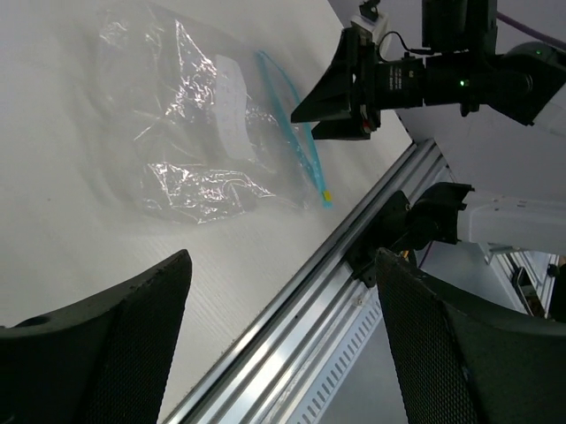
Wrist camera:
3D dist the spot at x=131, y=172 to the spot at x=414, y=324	13 inches
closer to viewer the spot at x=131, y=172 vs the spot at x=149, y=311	The spot at x=149, y=311
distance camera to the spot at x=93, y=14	15 inches
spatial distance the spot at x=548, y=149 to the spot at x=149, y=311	30 inches
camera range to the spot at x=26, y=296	11 inches
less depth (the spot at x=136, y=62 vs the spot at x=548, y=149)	The spot at x=136, y=62
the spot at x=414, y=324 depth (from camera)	4 inches
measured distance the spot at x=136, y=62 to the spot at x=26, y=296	11 inches
